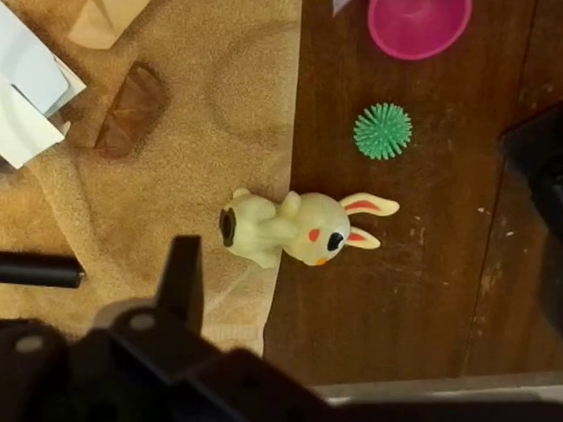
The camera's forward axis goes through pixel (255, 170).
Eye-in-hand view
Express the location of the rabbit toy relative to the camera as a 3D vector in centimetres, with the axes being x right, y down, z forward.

(3.4, 4.2, 46.0)

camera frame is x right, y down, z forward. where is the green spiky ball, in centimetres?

(8.5, -2.6, 42.4)

